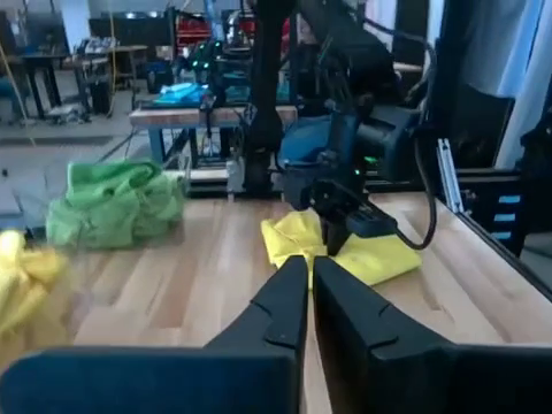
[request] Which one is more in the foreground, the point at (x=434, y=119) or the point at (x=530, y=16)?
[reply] point at (x=434, y=119)
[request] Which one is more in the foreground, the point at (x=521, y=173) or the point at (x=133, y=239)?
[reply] point at (x=133, y=239)
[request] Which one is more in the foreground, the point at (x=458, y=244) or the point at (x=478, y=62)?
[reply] point at (x=458, y=244)
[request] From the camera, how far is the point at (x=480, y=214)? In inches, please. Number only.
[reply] 31.8
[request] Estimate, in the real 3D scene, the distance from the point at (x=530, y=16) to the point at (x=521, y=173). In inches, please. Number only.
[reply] 95.1
